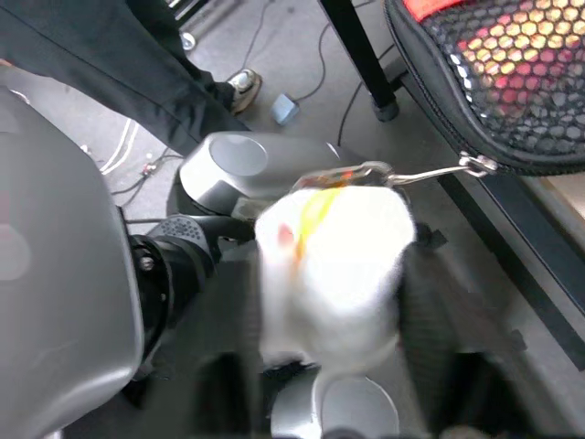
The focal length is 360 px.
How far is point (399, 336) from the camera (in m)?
0.084
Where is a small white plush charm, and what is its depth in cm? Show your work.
Location: (332, 244)
Opposite edges: (335, 188), (335, 369)
Size in pixels = 369 - 188 = 181 px
Real size ≈ 4.5 cm
Depth = focal length * real size / size in pixels = 360 * 4.5 / 181 = 9.0 cm
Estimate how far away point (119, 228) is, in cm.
14.3
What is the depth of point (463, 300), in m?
0.071
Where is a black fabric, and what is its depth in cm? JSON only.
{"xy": [175, 101], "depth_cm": 82.4}
